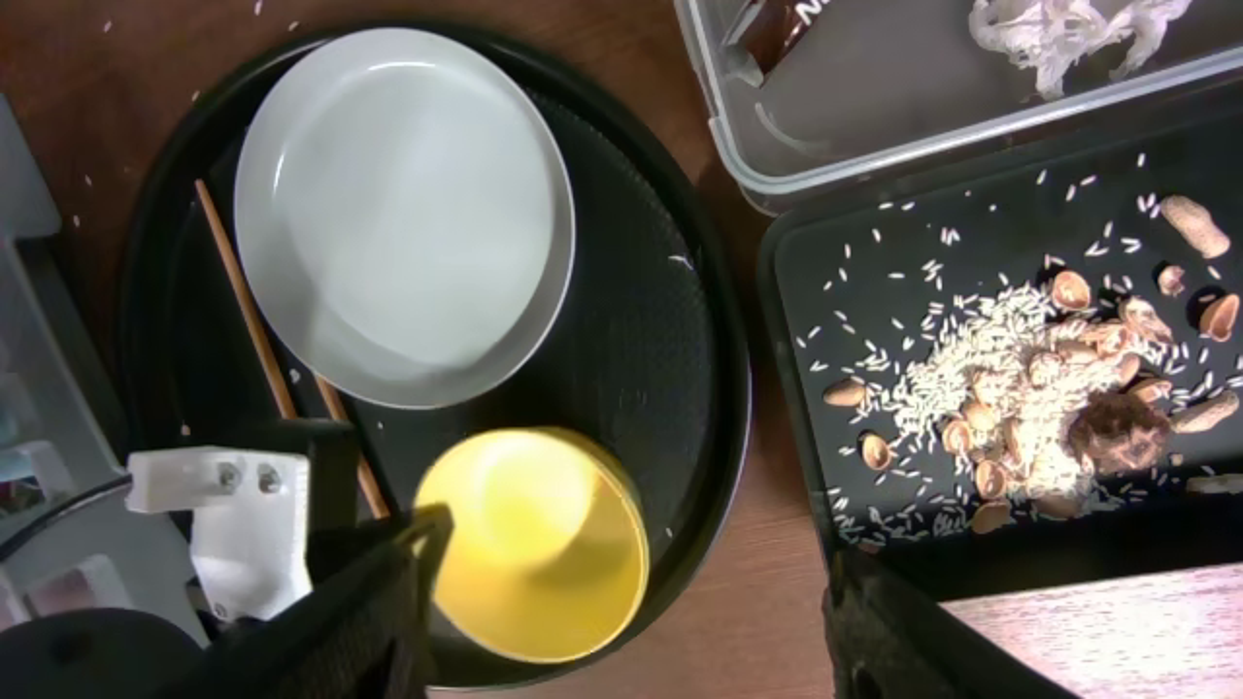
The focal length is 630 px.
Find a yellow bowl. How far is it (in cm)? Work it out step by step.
Location: (540, 581)
Opposite edges: (514, 429), (557, 660)
Apparent size = √((557 - 514)² + (660 - 429)²) = 235 px
True size ≈ 11.4 cm
Depth = focal length × true size / apparent size = 630 × 11.4 / 235 = 30.6 cm
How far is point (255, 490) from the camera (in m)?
0.216
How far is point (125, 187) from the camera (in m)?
0.371
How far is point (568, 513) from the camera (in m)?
0.344
